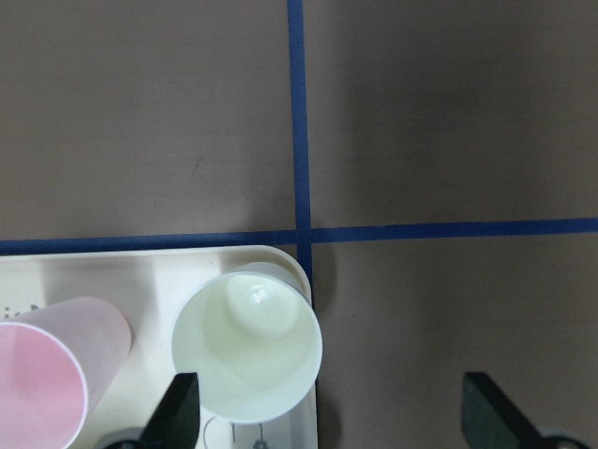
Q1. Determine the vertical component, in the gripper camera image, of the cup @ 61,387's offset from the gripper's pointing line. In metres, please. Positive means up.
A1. -0.060

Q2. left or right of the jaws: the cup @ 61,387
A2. left

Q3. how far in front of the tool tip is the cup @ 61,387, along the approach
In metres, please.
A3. 0.111

